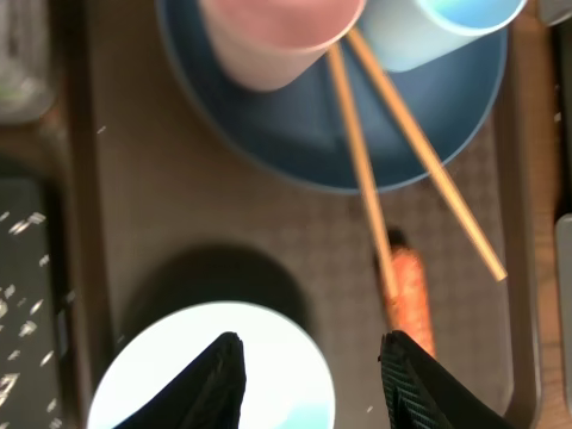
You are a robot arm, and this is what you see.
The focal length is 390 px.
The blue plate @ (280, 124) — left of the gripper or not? yes
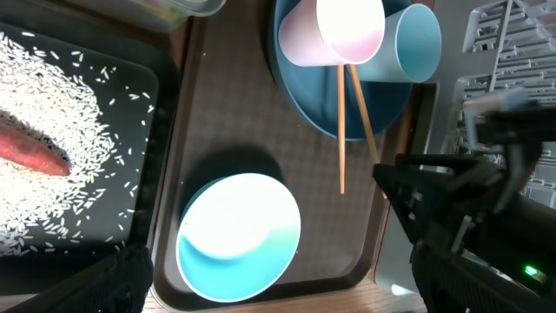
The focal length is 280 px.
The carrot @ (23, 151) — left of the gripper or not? yes
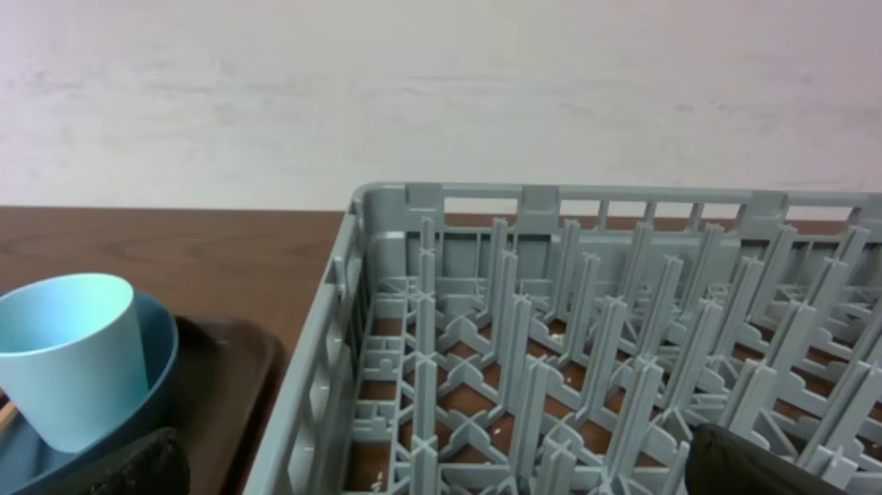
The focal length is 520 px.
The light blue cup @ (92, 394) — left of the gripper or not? yes
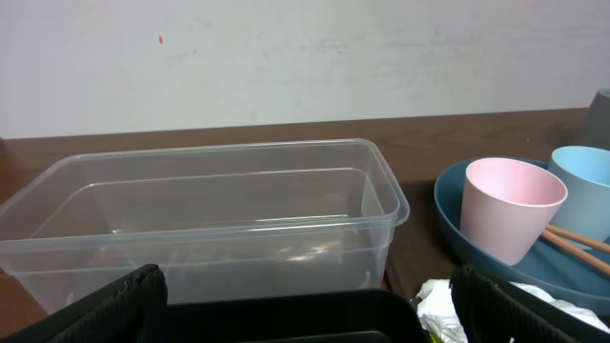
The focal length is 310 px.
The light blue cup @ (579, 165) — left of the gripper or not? no
